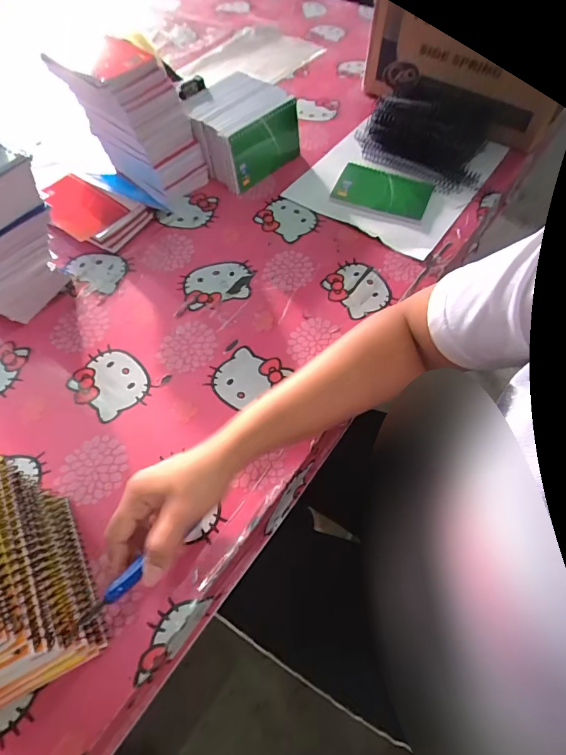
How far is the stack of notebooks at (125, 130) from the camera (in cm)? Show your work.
Opposite edges: (82, 33), (189, 192)
True size ≈ 25.8 cm
Apparent size = √((189 − 82)² + (192 − 33)²) = 192 px
Focal length ≈ 420 px
Distance = focal length × true size / apparent size = 420 × 25.8 / 192 = 56.4 cm
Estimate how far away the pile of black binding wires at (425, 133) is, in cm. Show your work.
Opposite edges: (371, 113), (485, 147)
True size ≈ 18.2 cm
Apparent size = √((485 − 371)² + (147 − 113)²) = 119 px
Distance = focal length × true size / apparent size = 420 × 18.2 / 119 = 64.2 cm
